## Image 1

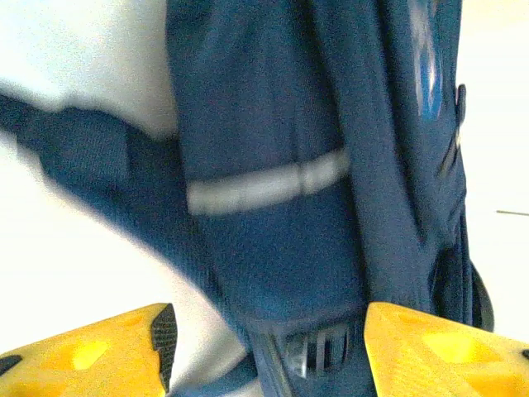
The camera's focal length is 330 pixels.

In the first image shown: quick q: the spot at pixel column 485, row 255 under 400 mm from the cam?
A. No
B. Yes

A.

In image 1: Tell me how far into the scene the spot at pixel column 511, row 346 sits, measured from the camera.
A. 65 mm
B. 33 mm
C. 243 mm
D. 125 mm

A.

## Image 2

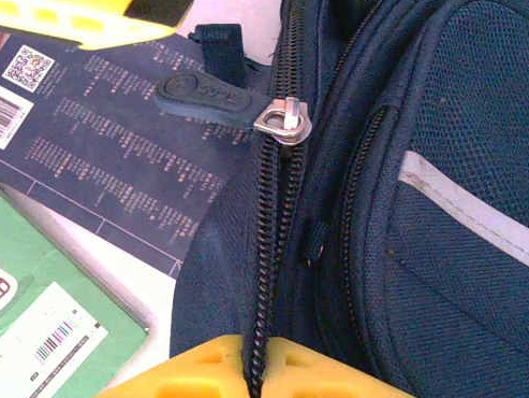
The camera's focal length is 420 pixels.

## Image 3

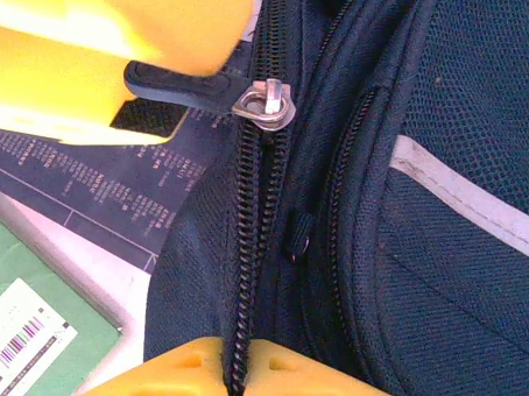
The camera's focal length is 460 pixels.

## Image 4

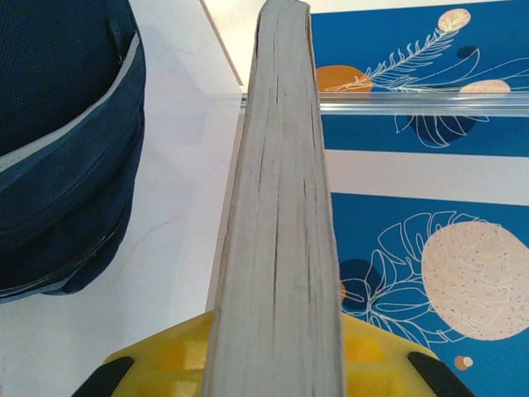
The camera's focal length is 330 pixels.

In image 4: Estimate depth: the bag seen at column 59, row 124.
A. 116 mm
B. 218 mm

B.

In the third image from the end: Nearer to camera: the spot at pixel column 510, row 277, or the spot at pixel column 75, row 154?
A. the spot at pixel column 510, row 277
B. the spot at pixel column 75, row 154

A.

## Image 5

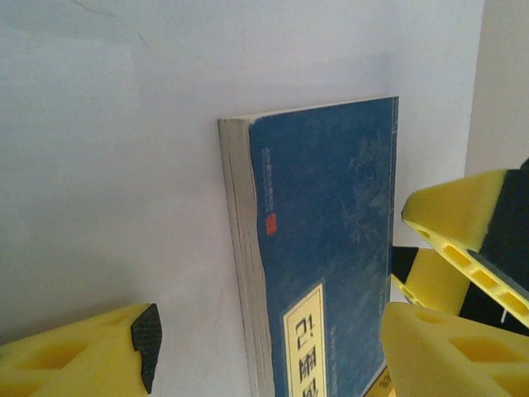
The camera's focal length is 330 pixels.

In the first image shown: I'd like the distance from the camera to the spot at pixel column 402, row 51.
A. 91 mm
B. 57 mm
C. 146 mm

C.

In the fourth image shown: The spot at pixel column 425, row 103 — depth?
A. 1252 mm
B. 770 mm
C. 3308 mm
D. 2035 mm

B.

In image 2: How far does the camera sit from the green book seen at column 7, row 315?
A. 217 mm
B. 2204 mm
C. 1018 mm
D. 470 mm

A.

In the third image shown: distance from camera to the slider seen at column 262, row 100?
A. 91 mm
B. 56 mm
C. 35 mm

A.

